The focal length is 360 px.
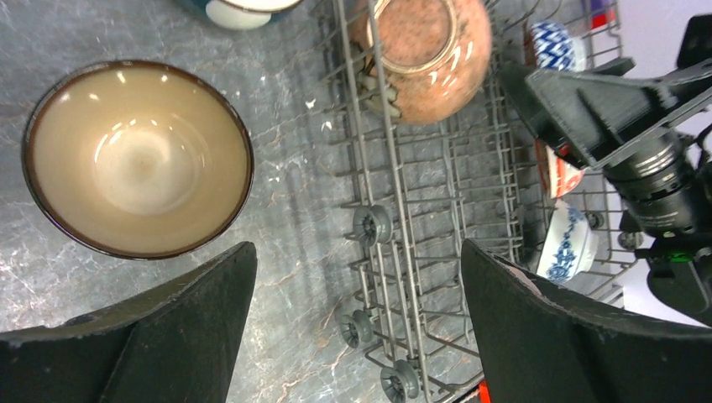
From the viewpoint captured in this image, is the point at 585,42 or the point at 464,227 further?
the point at 585,42

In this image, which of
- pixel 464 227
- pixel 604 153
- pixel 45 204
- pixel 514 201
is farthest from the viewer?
pixel 514 201

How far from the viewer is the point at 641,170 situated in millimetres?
289

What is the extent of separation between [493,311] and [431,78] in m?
0.21

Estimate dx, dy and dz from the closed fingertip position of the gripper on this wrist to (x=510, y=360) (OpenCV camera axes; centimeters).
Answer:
(4.3, 2.5, -5.1)

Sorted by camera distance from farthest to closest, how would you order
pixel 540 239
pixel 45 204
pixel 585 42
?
pixel 585 42
pixel 540 239
pixel 45 204

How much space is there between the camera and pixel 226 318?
11.4 centimetres

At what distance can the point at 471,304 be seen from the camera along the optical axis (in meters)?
0.13

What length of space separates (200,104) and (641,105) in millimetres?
299

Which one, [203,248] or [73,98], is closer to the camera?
[73,98]

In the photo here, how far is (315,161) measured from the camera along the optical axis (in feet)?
1.07

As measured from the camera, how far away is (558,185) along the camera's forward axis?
0.44m

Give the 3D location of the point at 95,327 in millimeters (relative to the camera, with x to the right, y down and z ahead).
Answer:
(-49, 23, 66)

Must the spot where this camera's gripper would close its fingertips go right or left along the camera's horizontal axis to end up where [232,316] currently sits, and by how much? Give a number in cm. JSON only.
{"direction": "left", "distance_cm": 4.1}

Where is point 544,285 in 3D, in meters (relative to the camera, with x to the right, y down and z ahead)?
(0.049, 0.022, 0.096)

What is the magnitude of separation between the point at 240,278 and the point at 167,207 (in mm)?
159

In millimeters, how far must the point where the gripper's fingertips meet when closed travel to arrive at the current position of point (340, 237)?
194

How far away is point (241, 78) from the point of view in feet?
0.95

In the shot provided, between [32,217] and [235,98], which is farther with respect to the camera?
[235,98]

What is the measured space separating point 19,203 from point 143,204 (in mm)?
63

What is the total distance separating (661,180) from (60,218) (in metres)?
0.41

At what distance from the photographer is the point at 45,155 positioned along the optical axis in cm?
18.0

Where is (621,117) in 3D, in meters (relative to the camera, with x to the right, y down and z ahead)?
(0.185, -0.061, 0.256)

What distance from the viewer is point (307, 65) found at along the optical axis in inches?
12.78

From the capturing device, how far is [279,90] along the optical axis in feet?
1.01

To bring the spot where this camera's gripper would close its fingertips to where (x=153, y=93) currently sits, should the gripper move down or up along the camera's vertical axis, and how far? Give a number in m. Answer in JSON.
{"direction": "up", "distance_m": 0.084}

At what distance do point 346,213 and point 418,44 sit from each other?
6.33 inches
